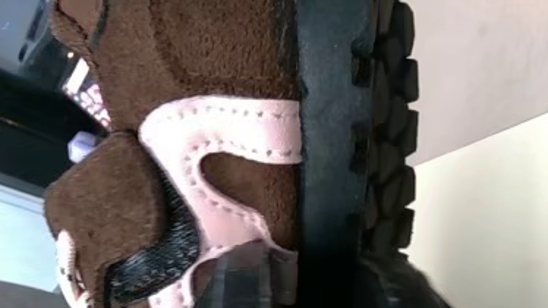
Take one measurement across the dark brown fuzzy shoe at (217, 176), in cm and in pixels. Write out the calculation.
Real span: about 7.7 cm
Opposite edges: (68, 172), (414, 183)
Span in pixels = sqrt((414 - 68)^2 + (183 - 172)^2) = 346 px
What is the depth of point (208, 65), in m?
0.108
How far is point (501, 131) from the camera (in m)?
0.274
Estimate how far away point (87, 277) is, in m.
0.134
